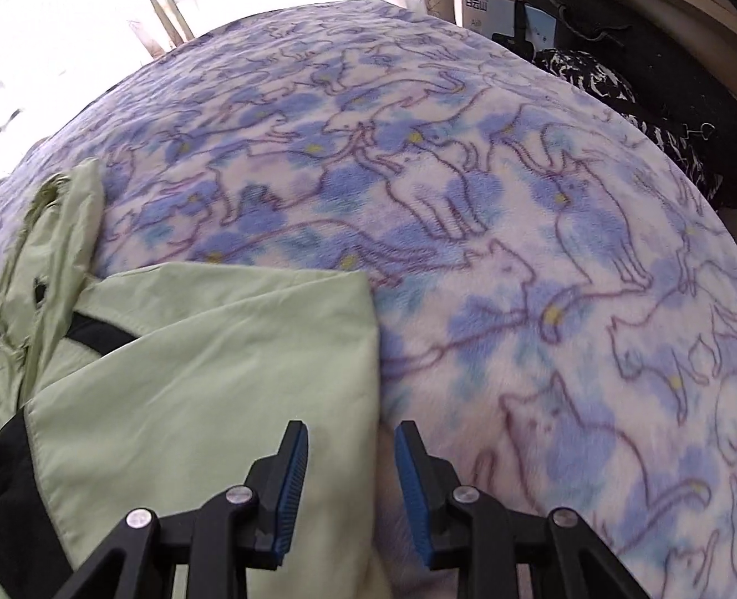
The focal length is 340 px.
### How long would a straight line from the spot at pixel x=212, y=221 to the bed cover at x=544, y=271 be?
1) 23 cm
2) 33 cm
1

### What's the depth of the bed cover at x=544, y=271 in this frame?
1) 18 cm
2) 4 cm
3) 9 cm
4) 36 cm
1

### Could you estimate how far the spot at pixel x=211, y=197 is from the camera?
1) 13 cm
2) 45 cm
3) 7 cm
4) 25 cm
4

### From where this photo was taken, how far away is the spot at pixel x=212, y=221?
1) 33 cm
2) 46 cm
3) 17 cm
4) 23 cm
4

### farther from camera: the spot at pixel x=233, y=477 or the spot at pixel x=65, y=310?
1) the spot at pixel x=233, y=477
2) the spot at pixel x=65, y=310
2

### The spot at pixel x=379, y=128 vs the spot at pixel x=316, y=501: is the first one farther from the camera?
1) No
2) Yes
2

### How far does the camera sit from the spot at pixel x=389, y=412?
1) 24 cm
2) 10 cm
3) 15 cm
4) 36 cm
3

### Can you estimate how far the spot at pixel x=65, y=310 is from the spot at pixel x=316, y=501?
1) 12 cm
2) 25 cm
2

